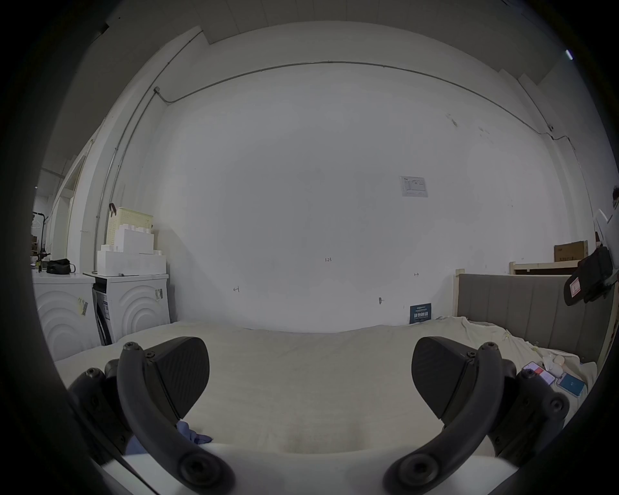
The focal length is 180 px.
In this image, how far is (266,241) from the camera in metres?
1.212

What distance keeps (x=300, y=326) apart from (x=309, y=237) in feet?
1.936

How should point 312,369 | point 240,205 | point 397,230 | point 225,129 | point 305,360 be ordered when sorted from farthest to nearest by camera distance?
point 225,129 → point 240,205 → point 397,230 → point 305,360 → point 312,369

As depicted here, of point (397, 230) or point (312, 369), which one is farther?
point (397, 230)

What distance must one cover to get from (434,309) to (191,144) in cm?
256.3

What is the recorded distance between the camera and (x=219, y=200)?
1.277 m

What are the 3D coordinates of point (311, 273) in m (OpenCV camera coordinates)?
(0.012, 0.163, 1.165)

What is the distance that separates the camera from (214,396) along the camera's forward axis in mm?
393

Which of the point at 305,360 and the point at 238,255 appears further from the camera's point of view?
the point at 238,255

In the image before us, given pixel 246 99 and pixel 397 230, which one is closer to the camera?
pixel 397 230

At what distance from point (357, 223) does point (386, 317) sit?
25.88 inches

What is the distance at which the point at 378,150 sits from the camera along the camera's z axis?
3.943 ft

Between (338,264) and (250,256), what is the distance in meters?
0.594

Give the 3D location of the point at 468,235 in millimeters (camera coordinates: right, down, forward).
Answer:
(1242, -97, 1080)

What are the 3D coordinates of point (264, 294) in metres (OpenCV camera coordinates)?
(-0.303, 0.309, 1.178)

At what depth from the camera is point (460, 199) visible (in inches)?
43.62

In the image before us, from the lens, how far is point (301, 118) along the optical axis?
128.9 centimetres

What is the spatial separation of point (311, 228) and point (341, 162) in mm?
534

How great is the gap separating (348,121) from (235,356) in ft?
5.778

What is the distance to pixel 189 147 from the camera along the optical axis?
1.380m

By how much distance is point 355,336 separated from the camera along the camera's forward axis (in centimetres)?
94.7

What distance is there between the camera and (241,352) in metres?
0.741

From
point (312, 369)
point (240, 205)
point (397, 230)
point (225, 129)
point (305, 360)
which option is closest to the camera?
point (312, 369)
